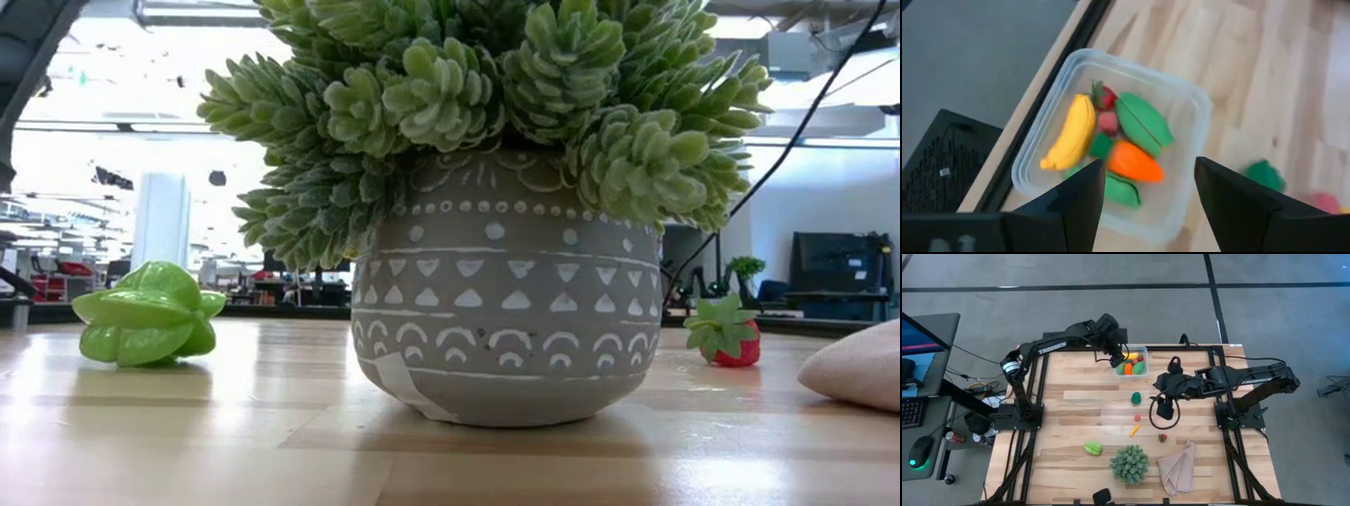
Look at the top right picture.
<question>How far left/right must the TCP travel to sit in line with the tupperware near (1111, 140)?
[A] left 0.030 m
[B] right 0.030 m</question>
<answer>[A]</answer>
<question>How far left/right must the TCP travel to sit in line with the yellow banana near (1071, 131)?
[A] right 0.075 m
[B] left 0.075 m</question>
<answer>[B]</answer>
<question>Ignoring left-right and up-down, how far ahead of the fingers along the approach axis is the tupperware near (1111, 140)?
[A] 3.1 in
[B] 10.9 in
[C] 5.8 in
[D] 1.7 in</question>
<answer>[C]</answer>
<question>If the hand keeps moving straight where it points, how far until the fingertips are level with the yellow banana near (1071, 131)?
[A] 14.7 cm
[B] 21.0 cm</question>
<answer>[A]</answer>
